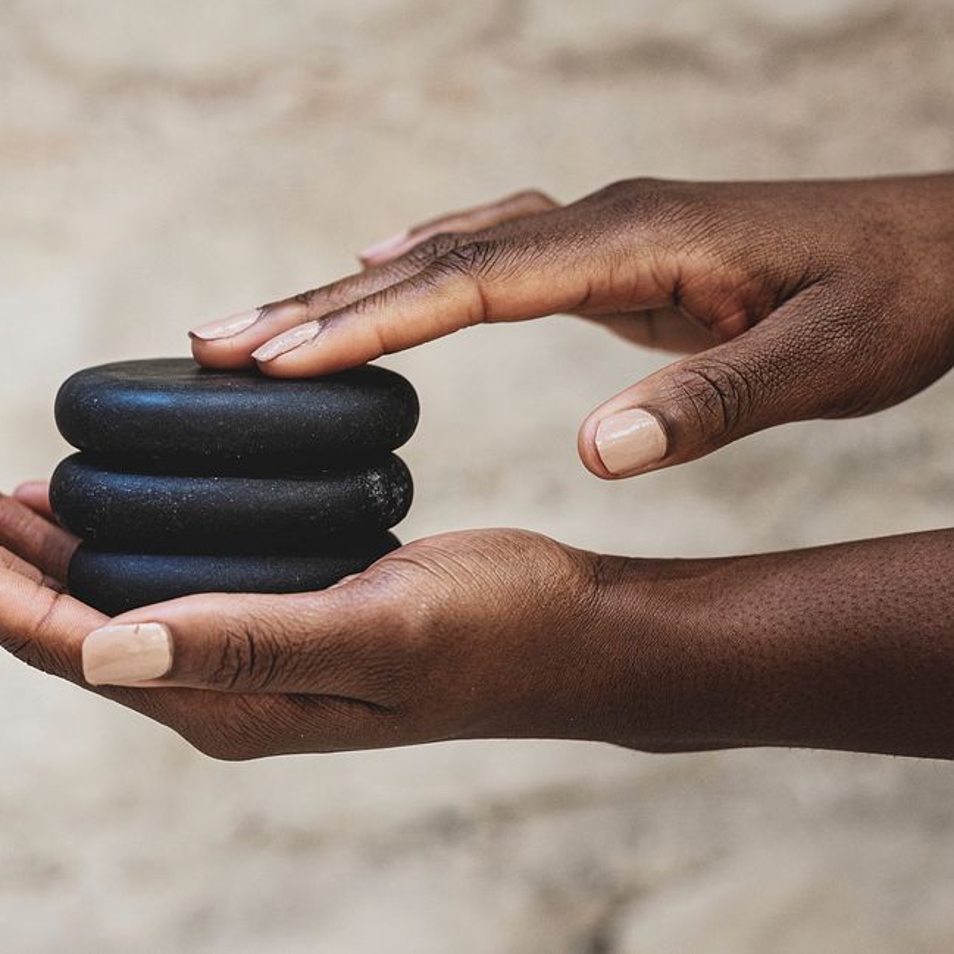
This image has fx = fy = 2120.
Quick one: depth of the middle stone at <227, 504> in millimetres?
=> It's roughly 446 millimetres from the lens.
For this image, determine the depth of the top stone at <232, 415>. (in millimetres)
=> Maybe 444 millimetres.
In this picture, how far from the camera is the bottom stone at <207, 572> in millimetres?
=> 448 millimetres, roughly.
